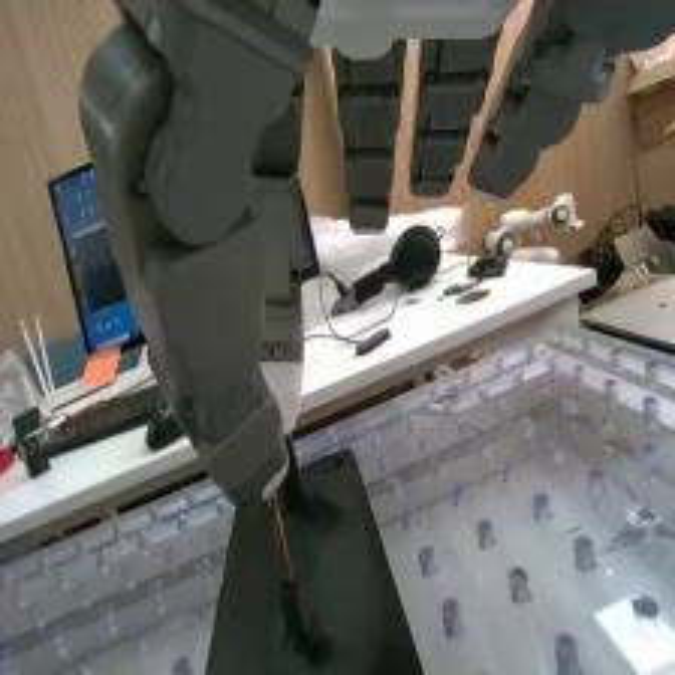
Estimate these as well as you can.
<question>Guess how far the surface at (116, 420) is from the lens.</question>
<answer>around 74.0cm</answer>
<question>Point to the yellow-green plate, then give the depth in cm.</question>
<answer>The camera can't see the yellow-green plate from here.</answer>
<question>Where in the image can you see a thin reddish-brown rod?</question>
<answer>(281, 540)</answer>
<question>Can you tell how far the black plate at (339, 565) is from the camera?</question>
<answer>around 16.2cm</answer>
